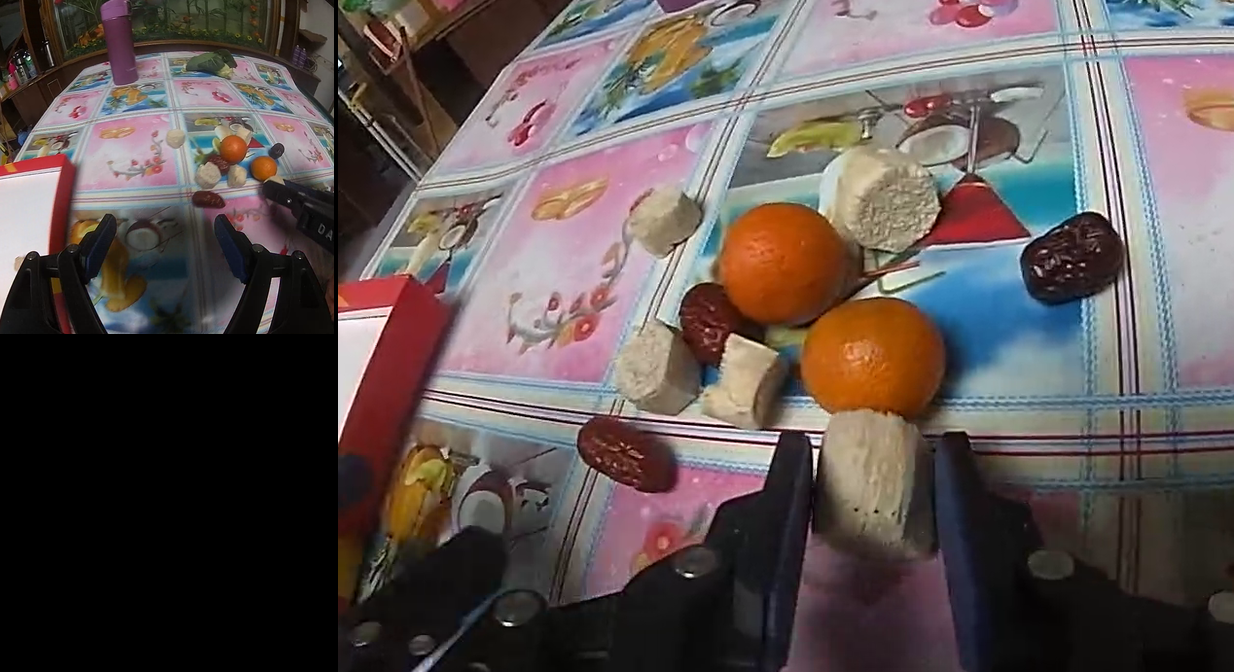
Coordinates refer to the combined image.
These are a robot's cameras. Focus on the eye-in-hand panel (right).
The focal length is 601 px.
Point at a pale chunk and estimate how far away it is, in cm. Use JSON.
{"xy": [873, 484], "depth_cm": 10.9}
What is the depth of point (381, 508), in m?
0.183
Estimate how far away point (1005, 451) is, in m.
0.126
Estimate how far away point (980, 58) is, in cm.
21.0
